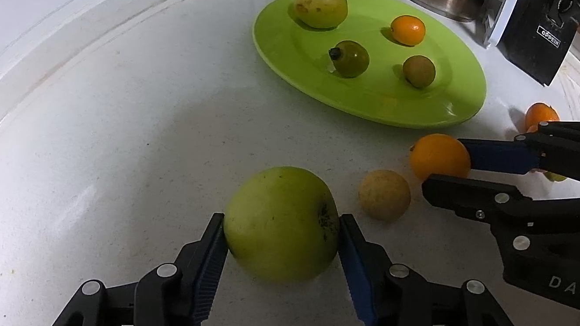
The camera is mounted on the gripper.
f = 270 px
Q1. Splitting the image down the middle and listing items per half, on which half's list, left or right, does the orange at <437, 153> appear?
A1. right

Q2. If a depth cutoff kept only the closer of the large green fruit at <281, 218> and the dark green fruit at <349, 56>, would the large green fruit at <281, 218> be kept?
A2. yes

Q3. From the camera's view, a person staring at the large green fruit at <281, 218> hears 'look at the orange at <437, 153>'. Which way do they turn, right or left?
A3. right

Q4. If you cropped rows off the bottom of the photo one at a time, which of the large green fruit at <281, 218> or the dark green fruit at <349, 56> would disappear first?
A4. the large green fruit

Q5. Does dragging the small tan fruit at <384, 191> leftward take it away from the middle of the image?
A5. no

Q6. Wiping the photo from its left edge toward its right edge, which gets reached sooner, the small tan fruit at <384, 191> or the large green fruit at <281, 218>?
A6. the large green fruit

